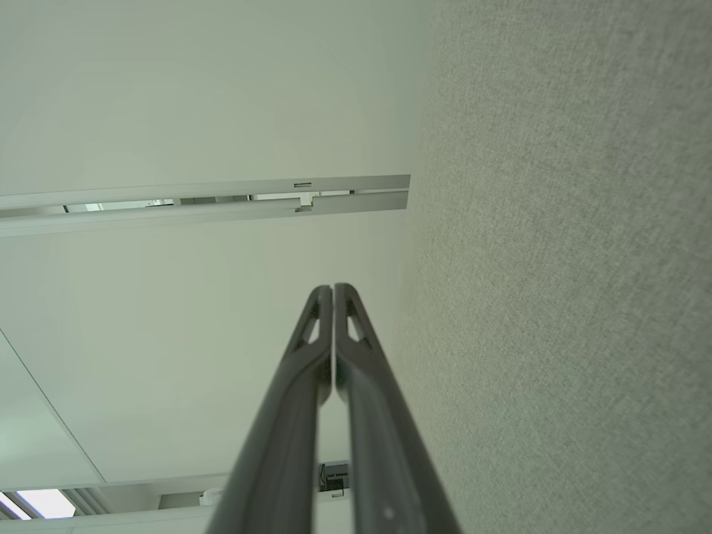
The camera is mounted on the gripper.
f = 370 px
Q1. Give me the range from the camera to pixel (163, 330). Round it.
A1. 88 centimetres

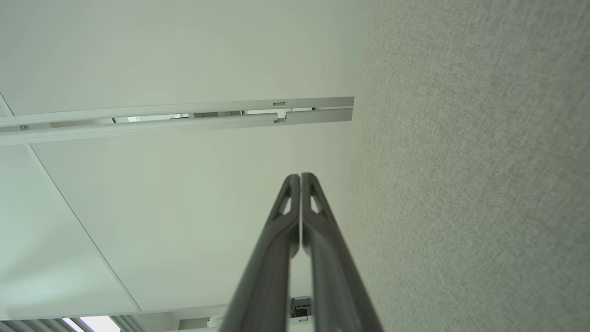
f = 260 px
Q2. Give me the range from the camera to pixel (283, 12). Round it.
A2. 61 centimetres

